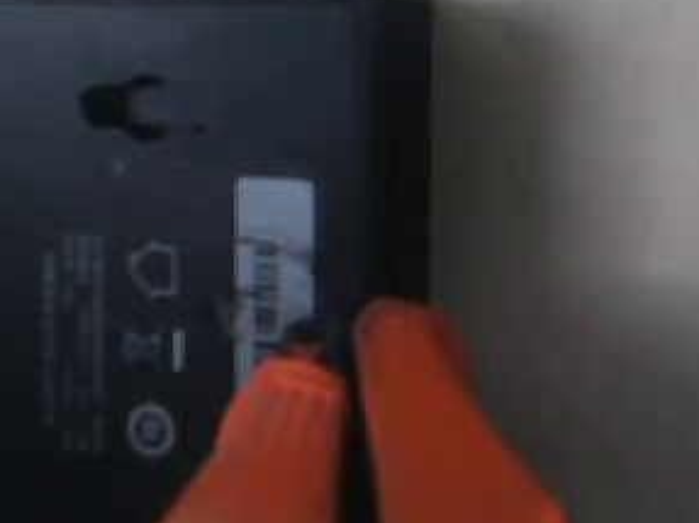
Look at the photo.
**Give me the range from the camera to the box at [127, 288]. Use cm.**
About 13.0 centimeters

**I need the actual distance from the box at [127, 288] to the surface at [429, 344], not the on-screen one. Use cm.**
About 3.6 centimeters

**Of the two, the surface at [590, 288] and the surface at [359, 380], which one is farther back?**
The surface at [590, 288]

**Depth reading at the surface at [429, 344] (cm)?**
About 11.1 centimeters

